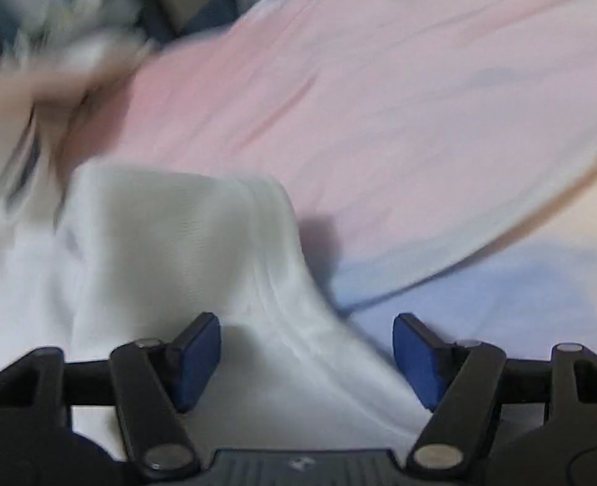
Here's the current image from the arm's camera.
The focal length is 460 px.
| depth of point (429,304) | 7.0 in. |
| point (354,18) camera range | 14.8 in. |
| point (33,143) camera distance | 16.7 in. |
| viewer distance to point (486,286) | 6.8 in. |
